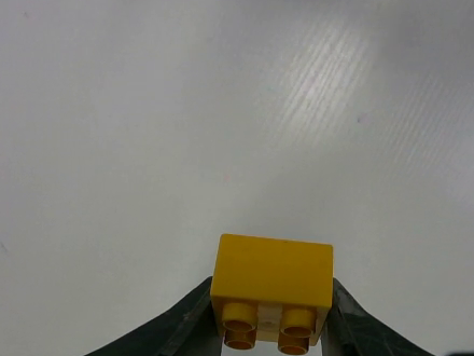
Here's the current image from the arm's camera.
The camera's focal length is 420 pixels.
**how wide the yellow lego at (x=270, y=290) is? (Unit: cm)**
Just about 3.2 centimeters.

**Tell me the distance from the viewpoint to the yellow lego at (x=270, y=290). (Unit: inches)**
I'd estimate 4.3 inches.

